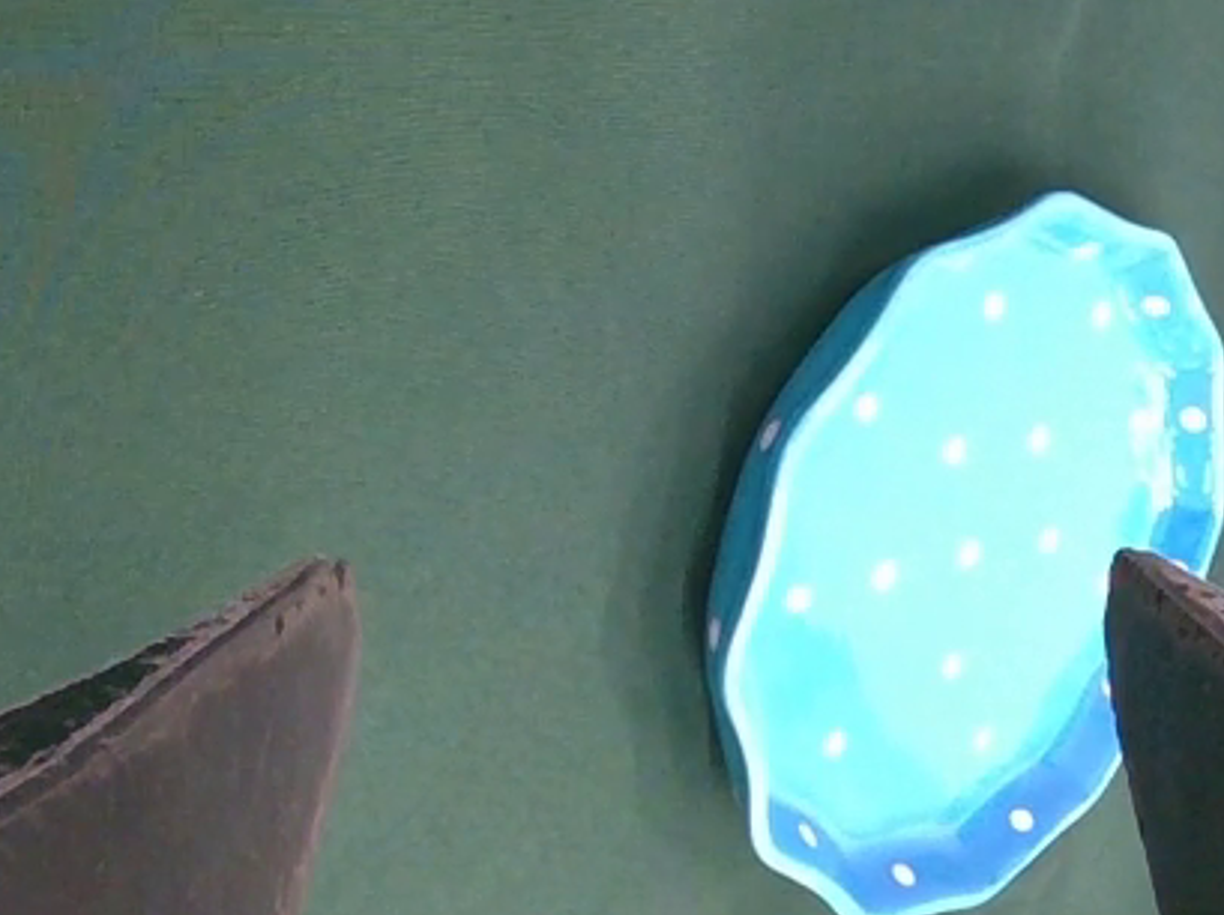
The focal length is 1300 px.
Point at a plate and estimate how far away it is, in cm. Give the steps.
Pixel: (989, 444)
Edges: (811, 888), (1109, 212)
Size in the image = sqrt((1109 - 811)^2 + (888 - 212)^2) = 739 px
True size: about 18.5 cm
Distance from the camera = focal length * true size / size in the image = 1300 * 18.5 / 739 = 32.5 cm
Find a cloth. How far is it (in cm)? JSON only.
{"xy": [213, 130], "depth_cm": 20.5}
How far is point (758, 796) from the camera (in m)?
0.297
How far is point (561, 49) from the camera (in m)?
0.240
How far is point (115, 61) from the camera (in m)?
0.193
